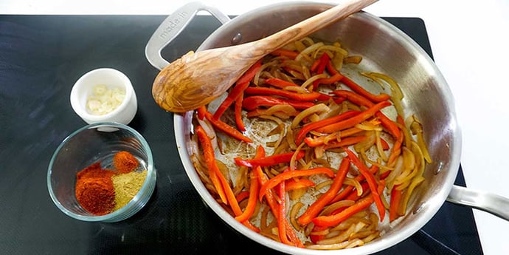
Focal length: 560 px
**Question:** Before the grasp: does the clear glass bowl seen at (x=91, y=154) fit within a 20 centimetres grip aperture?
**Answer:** Yep.

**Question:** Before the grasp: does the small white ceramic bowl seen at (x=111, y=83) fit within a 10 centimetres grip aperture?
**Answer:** Yep.

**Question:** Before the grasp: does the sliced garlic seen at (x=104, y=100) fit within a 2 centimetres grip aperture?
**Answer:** Nope.

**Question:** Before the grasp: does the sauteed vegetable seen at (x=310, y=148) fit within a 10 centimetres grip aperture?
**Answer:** Nope.

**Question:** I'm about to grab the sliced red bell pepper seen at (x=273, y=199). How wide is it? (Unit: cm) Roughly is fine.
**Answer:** 1

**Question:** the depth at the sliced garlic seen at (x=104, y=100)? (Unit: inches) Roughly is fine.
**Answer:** 23

